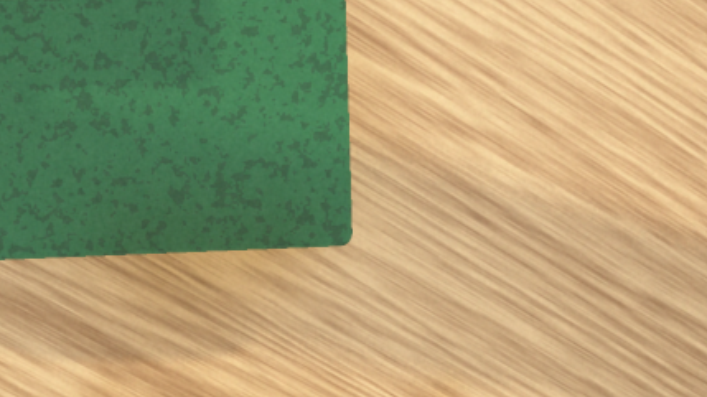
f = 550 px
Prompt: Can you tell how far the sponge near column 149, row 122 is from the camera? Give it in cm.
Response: 13.5 cm

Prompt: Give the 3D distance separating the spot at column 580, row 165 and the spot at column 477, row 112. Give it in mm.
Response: 38 mm

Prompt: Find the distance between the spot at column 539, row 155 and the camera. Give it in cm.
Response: 18.0 cm

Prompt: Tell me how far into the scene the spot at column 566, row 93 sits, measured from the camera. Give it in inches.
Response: 7.0 in

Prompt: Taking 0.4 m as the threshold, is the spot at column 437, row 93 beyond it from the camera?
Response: no

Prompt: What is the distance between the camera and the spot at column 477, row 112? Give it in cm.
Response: 17.6 cm

